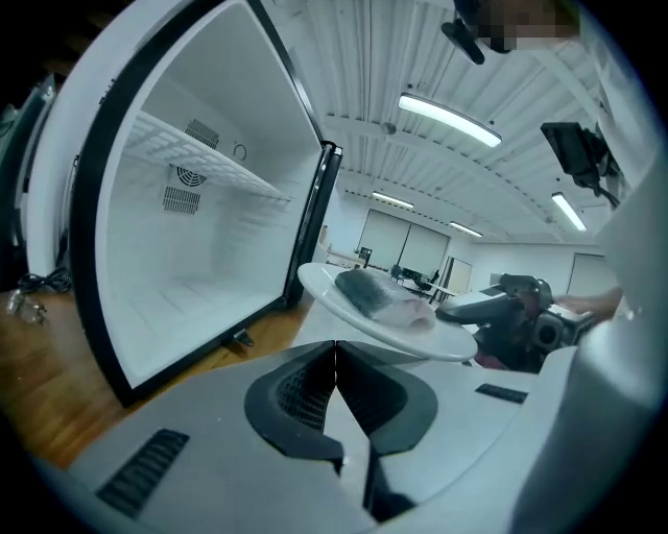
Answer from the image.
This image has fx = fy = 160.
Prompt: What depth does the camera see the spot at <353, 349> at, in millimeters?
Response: The camera is 87 millimeters from the spot at <353, 349>.

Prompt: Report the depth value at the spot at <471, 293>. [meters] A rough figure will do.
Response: That's 0.13 meters.

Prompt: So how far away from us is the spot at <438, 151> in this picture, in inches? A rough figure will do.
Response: I'd estimate 117 inches.

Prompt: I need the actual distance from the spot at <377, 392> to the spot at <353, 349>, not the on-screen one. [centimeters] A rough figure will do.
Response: Best guess: 3 centimeters.

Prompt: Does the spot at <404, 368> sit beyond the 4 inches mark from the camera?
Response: No.

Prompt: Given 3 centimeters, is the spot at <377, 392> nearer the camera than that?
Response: No.

